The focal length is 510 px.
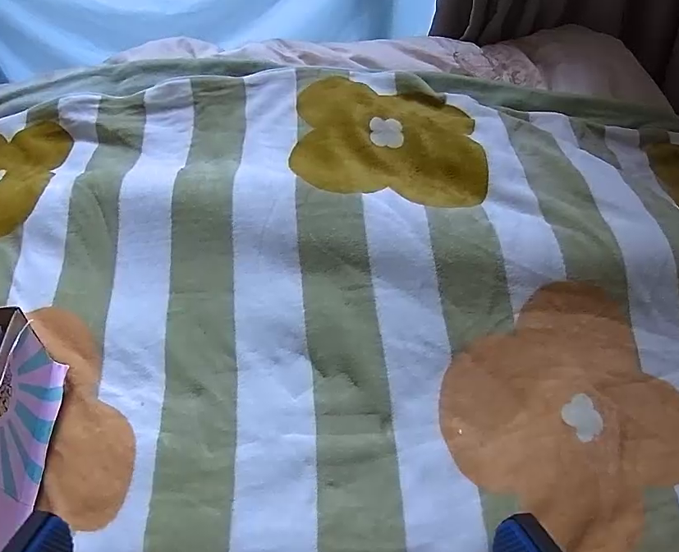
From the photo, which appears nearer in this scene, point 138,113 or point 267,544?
point 267,544

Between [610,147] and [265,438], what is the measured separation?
65.3 cm

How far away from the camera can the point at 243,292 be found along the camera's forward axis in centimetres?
48.8

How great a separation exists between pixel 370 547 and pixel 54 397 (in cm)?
31.4

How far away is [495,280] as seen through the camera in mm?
479

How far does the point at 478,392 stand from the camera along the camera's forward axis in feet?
1.434

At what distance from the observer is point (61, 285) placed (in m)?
0.489

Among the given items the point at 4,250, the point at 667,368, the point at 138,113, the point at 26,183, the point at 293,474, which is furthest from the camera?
the point at 138,113

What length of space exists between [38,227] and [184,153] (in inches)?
8.09

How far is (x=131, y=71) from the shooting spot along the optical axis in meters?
0.690

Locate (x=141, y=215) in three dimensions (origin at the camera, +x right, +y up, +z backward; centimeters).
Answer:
(-21.8, 7.4, -52.8)

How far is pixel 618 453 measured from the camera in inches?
15.20

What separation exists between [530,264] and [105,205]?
1.541ft

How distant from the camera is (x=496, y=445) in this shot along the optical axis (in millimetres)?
401

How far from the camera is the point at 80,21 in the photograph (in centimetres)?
89.0

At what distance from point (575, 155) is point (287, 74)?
40.4 cm

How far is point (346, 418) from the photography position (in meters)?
0.421

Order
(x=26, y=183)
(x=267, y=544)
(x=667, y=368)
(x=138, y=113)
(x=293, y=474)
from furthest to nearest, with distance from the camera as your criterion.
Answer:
(x=138, y=113), (x=26, y=183), (x=667, y=368), (x=293, y=474), (x=267, y=544)

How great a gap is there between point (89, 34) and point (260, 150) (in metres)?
0.669

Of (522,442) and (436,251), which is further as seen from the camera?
(436,251)

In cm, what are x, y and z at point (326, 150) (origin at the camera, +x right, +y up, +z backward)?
(-1.3, 15.1, -58.9)

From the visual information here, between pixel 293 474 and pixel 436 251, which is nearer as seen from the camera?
pixel 293 474

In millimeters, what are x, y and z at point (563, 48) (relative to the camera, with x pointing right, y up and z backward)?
(404, 421, -770)
